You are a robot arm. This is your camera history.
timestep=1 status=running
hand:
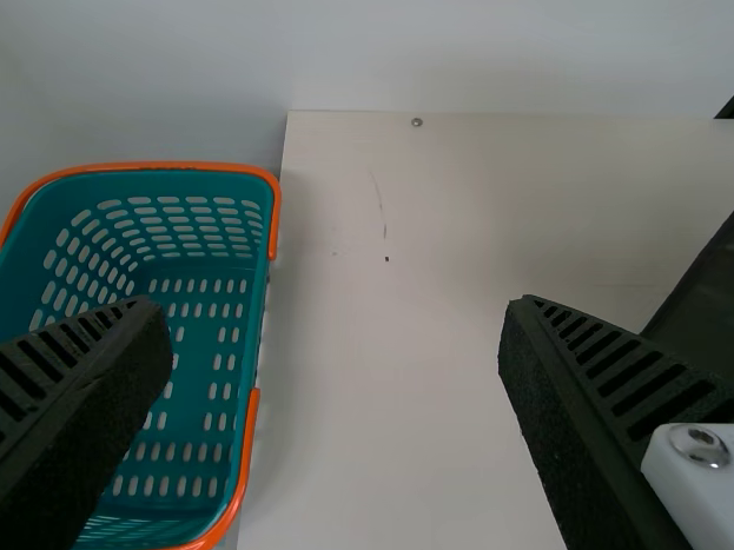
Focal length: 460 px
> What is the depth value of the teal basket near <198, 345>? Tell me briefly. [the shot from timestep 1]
About 600 millimetres from the camera.
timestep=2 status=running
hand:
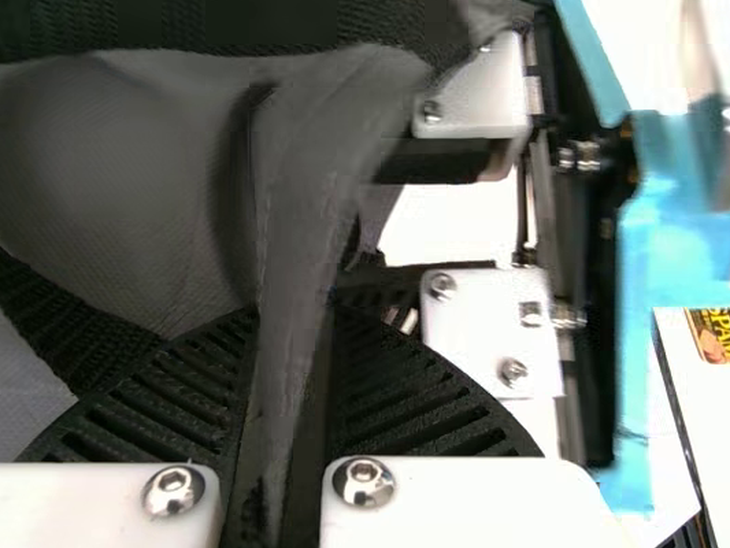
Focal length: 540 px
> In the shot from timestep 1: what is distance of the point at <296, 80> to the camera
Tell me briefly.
Around 562 millimetres.
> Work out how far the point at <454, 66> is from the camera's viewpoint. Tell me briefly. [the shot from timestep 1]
543 millimetres, roughly.
